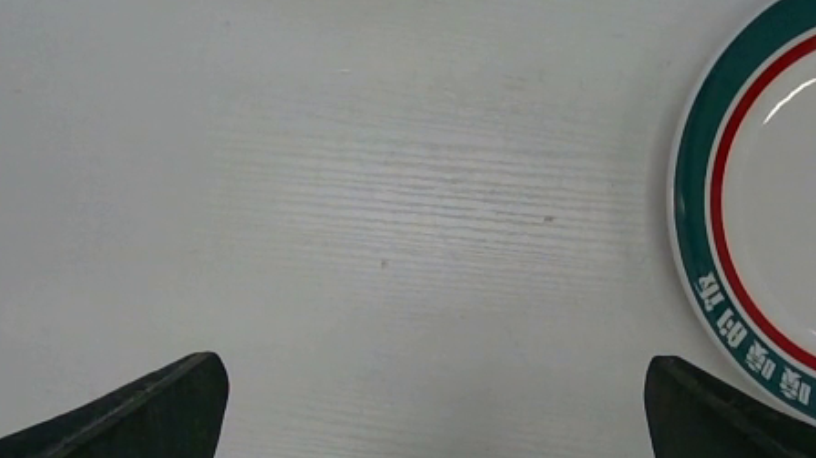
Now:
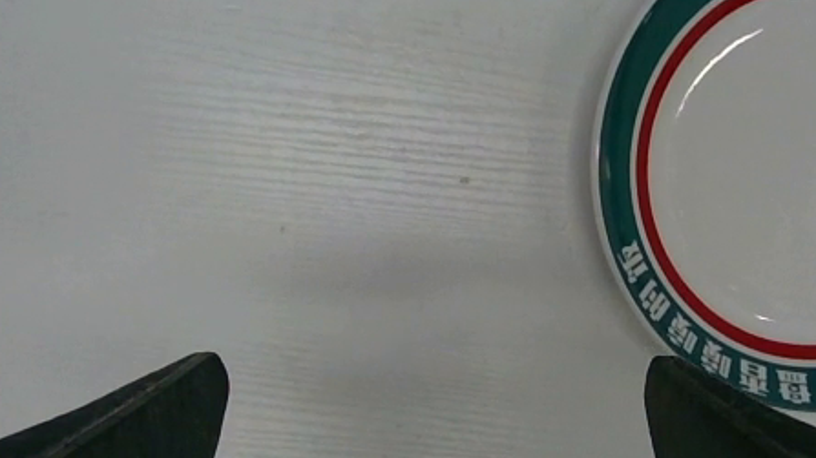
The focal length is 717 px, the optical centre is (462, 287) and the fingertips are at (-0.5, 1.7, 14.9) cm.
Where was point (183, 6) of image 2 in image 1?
[301, 71]
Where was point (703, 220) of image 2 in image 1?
[777, 252]
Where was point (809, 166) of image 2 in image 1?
out of view
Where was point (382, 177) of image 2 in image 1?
[474, 217]
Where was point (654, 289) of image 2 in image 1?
[731, 317]
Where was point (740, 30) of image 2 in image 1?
[805, 74]
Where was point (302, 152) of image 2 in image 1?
[402, 195]
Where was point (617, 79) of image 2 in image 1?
[690, 123]
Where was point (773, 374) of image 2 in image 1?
out of view
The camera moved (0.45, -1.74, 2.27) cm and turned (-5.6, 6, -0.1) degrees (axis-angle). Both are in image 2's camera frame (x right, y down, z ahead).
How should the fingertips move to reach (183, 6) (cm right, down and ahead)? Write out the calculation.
Match in image 1: (301, 71)
Lens distortion: small, but the point shifts too little to triangulate reliably
Depth by eye: about 26.8 cm
Right of the camera: about -10.6 cm
Down from the camera: about -10.6 cm
Offset = (right, down, depth) - fingertips = (-10.6, -10.6, 26.8) - (-0.5, 1.7, 14.9) = (-10.1, -12.3, 11.9) cm
Would the fingertips close on that exact spot? no
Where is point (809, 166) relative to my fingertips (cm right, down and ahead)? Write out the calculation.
Match in image 1: out of view, so can't triangulate
Depth by eye: about 29.5 cm
Right of the camera: about 14.5 cm
Down from the camera: about -5.0 cm
Offset = (right, down, depth) - fingertips = (14.5, -5.0, 29.5) - (-0.5, 1.7, 14.9) = (15.0, -6.7, 14.6) cm
Would the fingertips close on that exact spot? no
